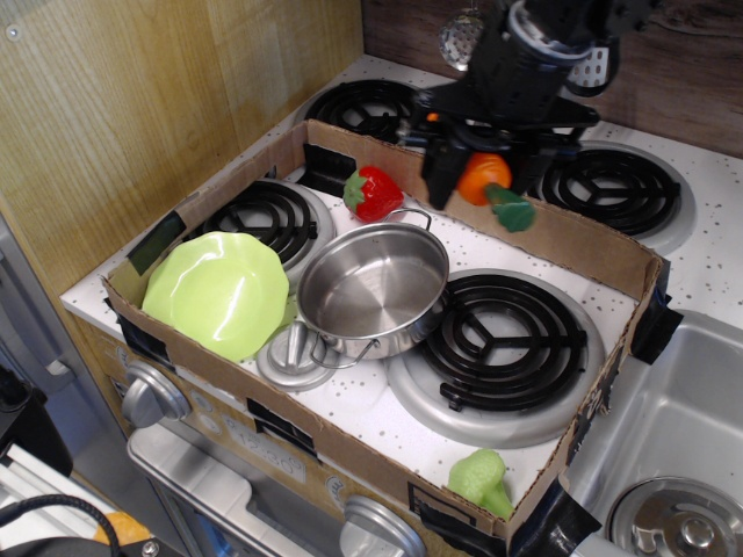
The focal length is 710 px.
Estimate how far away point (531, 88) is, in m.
0.326
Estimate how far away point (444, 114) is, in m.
0.349
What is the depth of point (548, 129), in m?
0.364
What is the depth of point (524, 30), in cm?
30.5
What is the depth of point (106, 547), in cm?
27.0
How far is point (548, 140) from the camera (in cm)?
36.4
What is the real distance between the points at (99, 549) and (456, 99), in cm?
24.9
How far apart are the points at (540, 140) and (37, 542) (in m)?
0.290
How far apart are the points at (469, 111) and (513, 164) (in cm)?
6.0
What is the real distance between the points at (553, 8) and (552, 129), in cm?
7.8
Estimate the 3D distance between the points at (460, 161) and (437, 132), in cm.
1.9
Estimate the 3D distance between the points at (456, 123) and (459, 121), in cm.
0.3
